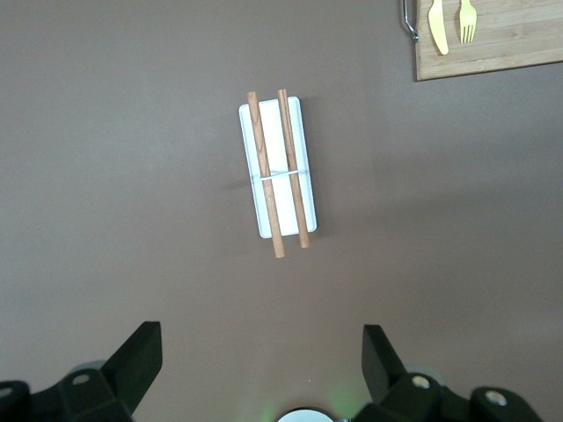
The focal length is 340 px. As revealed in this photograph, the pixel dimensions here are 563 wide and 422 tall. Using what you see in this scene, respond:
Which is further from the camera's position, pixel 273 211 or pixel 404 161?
pixel 404 161

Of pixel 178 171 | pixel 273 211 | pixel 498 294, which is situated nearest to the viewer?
pixel 273 211

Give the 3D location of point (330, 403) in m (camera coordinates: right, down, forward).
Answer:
(0.096, 0.397, 0.709)

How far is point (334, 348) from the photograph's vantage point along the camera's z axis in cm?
68.4

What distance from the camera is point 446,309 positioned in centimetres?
66.3

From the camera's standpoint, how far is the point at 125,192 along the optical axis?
0.624 m

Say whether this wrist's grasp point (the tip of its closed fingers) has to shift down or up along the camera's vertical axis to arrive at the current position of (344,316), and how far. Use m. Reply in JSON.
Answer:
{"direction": "down", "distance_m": 0.139}

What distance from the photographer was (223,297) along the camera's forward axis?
0.664 metres

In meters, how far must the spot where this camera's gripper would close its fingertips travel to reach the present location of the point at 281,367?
0.585

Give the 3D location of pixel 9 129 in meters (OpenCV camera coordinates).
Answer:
(-0.490, -0.152, 0.603)

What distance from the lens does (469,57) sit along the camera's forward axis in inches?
22.03

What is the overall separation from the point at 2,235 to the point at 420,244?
2.597ft

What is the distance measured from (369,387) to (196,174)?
1.757 ft

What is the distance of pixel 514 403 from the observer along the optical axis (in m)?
0.093

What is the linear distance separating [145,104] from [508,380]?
0.888m

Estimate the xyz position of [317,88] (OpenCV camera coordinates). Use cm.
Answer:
(5.6, -21.7, 58.4)

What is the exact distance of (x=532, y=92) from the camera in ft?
1.906

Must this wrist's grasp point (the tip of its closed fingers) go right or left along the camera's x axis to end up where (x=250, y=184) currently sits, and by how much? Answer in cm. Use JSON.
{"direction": "left", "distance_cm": 5.1}

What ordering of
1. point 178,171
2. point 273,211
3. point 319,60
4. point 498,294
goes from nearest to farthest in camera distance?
point 273,211, point 319,60, point 178,171, point 498,294

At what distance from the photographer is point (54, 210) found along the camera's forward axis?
63.2cm

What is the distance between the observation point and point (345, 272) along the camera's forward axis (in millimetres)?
651

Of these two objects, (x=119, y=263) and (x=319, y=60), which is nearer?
(x=319, y=60)

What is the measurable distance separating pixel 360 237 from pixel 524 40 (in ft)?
1.385

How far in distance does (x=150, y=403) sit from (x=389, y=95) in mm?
772

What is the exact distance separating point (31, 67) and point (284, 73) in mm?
436

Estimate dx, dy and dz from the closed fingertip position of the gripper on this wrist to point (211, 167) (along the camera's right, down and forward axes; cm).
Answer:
(-12.0, -14.7, 44.9)

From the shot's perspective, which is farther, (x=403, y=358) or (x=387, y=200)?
(x=403, y=358)
